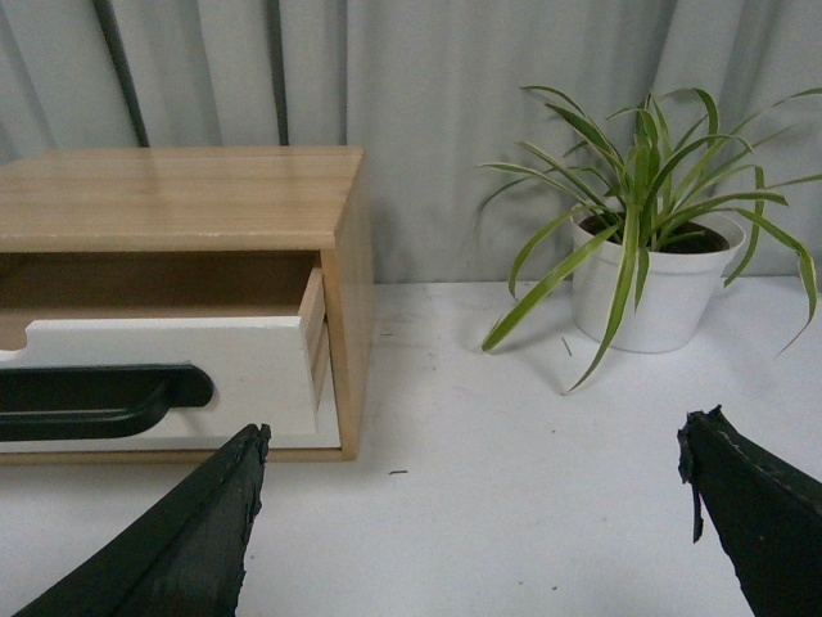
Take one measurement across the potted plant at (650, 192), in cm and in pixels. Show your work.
Physical size ≈ 28.4 cm
Endpoints: (649, 349), (652, 93)
Size in the image = √((652 − 649)² + (349 − 93)²) = 256 px
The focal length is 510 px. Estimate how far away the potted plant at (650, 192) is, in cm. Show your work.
Depth = focal length × physical size / size in the image = 510 × 28.4 / 256 = 56.6 cm
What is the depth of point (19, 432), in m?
0.253
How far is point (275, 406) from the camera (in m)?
0.291
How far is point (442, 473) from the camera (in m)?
0.429
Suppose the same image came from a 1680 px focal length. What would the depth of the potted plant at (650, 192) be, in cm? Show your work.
Depth = focal length × physical size / size in the image = 1680 × 28.4 / 256 = 186.4 cm
